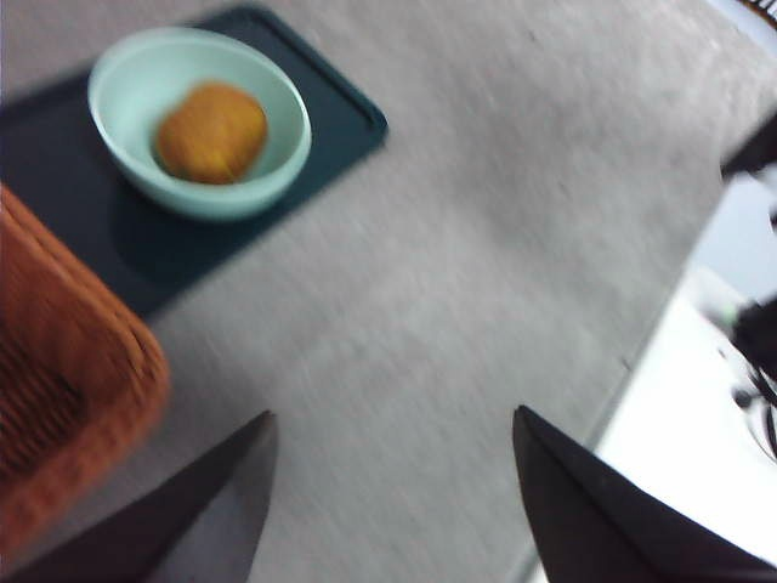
**Say how far the tool tip is from the orange-brown fruit.**
about 0.271 meters

